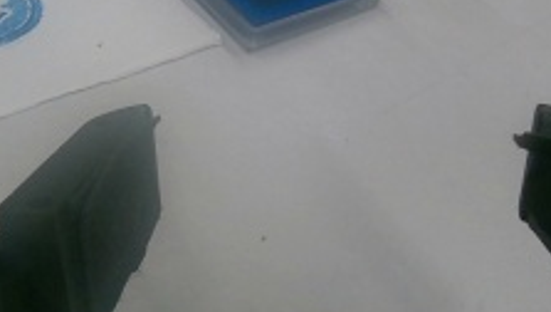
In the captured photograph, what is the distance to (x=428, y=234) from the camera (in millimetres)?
192

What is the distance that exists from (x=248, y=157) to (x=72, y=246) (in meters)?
0.128

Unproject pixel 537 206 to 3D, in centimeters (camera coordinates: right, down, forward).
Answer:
(4.6, 0.9, 9.2)

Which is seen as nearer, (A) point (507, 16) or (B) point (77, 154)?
(B) point (77, 154)

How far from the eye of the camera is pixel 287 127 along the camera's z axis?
209 mm

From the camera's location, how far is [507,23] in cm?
29.7

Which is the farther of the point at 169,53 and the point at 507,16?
the point at 507,16

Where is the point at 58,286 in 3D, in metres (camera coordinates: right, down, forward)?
(-0.027, 0.016, 0.069)

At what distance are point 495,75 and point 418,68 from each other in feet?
0.141

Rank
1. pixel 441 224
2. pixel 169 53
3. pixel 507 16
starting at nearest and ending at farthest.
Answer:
pixel 441 224, pixel 169 53, pixel 507 16

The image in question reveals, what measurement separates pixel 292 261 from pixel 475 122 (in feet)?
0.379

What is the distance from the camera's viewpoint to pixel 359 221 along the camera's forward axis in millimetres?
188

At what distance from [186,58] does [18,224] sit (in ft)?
0.530

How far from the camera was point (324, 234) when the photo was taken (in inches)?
7.19

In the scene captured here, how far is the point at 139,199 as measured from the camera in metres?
0.090

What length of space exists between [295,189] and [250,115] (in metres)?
0.037

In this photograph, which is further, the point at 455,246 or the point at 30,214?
the point at 455,246

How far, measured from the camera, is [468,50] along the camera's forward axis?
27.0 cm

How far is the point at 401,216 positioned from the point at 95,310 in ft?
0.454

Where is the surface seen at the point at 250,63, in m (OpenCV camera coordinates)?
(-0.010, -0.040, 0.227)

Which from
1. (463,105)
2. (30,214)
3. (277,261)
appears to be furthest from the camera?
(463,105)

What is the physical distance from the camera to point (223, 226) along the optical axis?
0.577 ft

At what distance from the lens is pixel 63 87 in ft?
0.646
